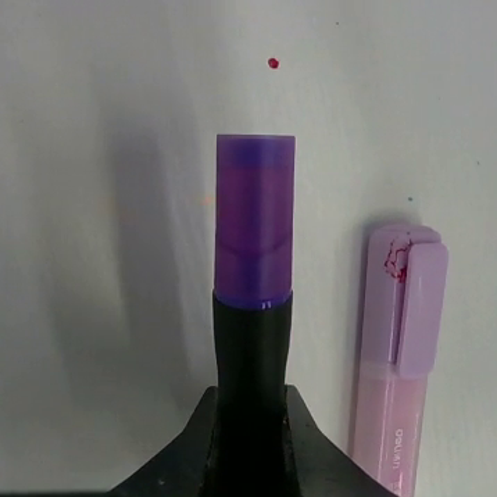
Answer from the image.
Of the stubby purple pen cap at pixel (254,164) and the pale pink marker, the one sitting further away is the pale pink marker.
